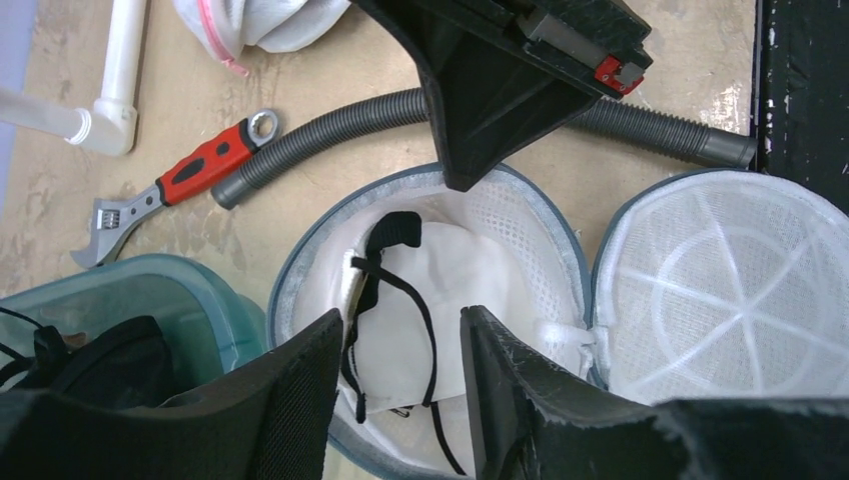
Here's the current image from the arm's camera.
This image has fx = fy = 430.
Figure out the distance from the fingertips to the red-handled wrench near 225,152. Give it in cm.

29.1 cm

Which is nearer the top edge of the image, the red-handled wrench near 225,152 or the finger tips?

the red-handled wrench near 225,152

